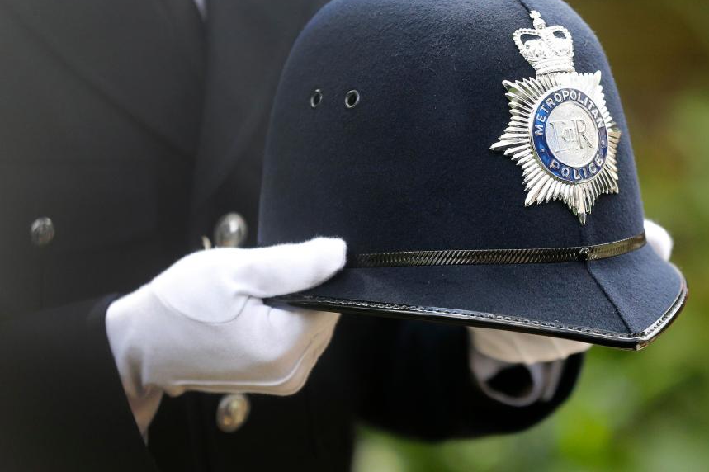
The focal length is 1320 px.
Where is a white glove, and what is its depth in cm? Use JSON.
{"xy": [223, 325], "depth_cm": 77.4}
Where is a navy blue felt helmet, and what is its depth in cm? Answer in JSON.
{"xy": [464, 158], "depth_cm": 76.2}
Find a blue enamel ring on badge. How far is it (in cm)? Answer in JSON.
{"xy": [569, 135], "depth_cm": 76.5}
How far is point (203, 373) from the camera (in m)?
0.791
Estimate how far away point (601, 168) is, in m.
0.780
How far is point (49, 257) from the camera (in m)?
0.825
